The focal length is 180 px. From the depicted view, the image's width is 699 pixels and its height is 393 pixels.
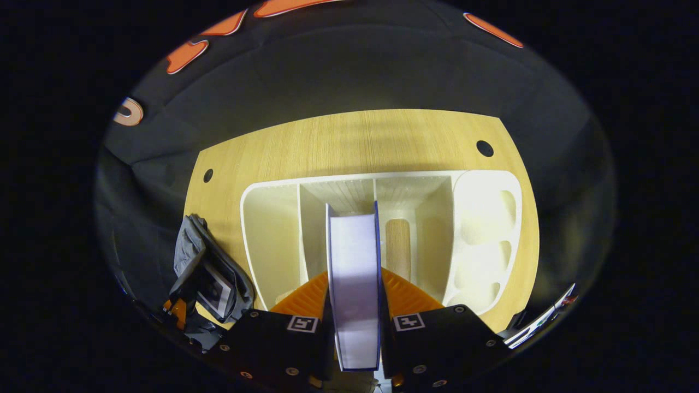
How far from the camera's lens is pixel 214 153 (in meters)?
0.499

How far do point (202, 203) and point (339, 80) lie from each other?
590 millimetres

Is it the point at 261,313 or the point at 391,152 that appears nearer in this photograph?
the point at 261,313

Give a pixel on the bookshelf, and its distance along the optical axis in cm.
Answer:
(486, 229), 14.5 cm

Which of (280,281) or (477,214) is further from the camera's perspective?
(280,281)

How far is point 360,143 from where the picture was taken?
397 millimetres

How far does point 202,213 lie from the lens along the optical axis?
43.7 cm

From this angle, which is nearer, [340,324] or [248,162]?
[340,324]

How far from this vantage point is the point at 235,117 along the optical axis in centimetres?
36.2

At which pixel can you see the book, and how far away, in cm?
(354, 295), 10.8 cm

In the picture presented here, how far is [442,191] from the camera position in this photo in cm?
18.0

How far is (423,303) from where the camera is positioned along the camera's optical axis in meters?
0.082

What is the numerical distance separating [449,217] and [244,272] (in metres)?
0.460

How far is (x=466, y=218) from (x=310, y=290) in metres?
0.160

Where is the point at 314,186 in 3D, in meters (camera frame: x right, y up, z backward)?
(-0.039, 0.018, -0.190)

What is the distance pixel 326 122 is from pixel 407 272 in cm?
45.2

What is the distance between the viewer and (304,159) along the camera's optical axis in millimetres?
411

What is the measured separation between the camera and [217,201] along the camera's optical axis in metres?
0.434

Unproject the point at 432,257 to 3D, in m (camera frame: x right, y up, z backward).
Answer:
(0.114, -0.090, -0.217)
